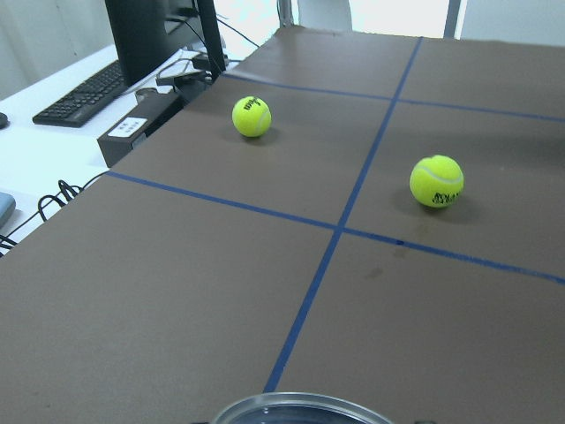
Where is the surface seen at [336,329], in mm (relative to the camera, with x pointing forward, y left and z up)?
(470, -62, -132)

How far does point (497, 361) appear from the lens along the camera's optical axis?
43.2 cm

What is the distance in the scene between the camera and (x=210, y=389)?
1.340 feet

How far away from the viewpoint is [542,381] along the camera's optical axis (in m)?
0.413

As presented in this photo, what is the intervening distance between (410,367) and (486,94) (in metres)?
0.698

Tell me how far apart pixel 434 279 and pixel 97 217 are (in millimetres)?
506

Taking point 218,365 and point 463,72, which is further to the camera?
point 463,72

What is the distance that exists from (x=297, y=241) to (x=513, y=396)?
318mm

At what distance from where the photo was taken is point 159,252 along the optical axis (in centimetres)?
58.6

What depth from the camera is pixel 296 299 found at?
50.6 centimetres

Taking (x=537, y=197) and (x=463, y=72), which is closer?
(x=537, y=197)

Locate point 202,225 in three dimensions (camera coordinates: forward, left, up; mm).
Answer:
(635, 124, -18)

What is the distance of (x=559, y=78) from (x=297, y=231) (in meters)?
0.793

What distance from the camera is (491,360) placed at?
433 millimetres

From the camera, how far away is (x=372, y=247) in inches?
22.85

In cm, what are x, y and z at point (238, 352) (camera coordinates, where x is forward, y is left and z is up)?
(44.2, 4.7, -15.0)

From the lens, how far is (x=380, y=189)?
2.329ft

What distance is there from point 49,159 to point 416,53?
99.2cm

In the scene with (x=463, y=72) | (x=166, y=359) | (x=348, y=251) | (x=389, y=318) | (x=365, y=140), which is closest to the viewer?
(x=166, y=359)

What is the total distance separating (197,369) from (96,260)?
0.247 meters

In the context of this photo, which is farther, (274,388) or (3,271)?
(3,271)

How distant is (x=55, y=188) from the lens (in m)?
0.916

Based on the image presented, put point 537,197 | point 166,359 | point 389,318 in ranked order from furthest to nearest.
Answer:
point 537,197 → point 389,318 → point 166,359
